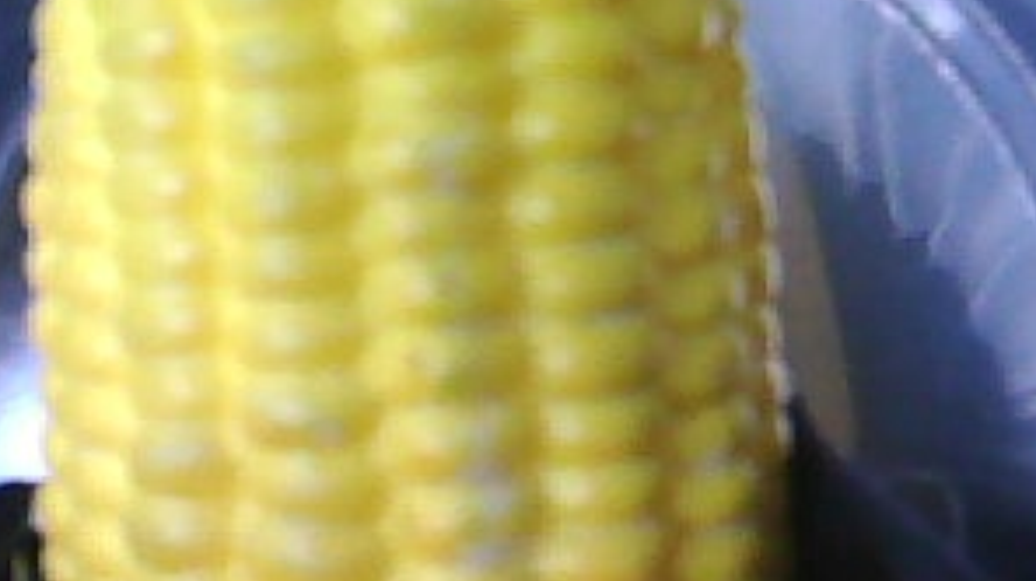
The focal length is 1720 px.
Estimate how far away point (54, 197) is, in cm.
9.4
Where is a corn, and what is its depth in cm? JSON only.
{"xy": [393, 204], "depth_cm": 8.6}
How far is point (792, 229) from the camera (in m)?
0.165
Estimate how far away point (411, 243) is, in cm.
8.6
